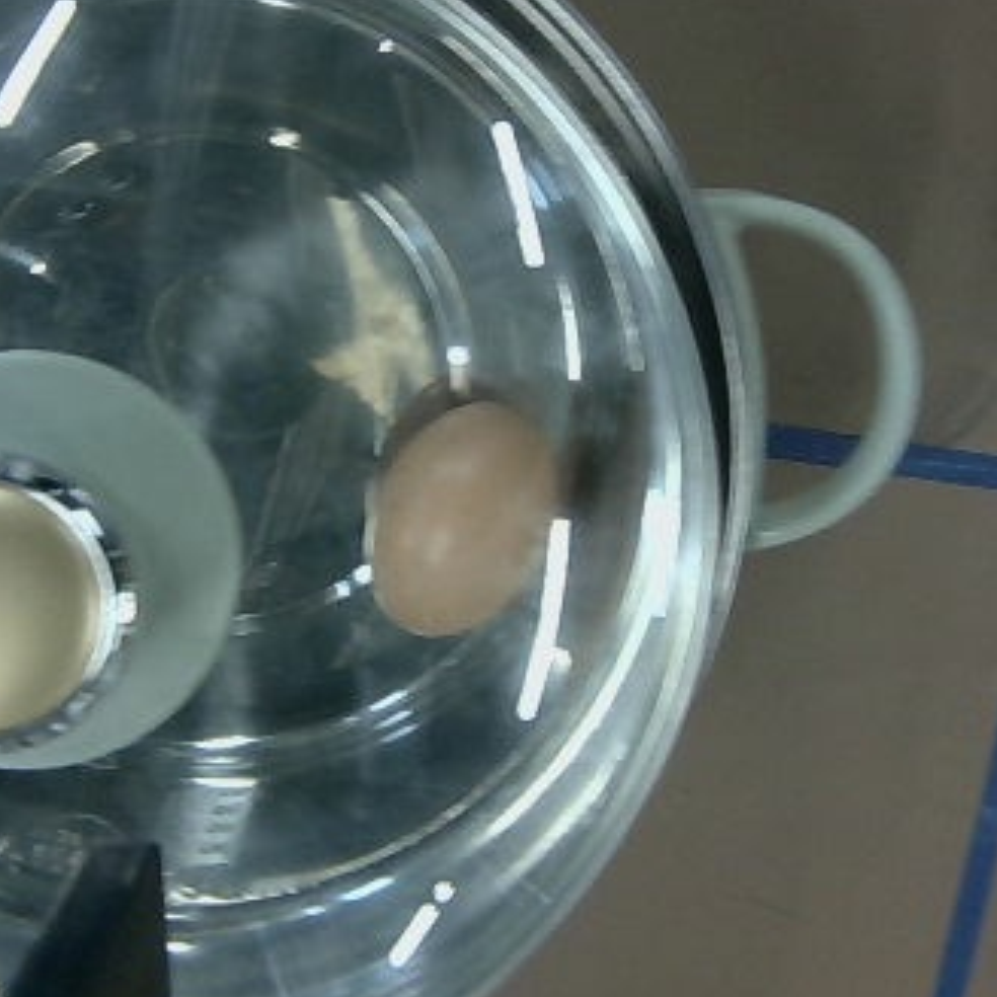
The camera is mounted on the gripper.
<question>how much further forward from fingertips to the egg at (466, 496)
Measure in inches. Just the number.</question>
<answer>6.1</answer>
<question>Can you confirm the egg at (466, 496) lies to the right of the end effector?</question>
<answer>No.</answer>
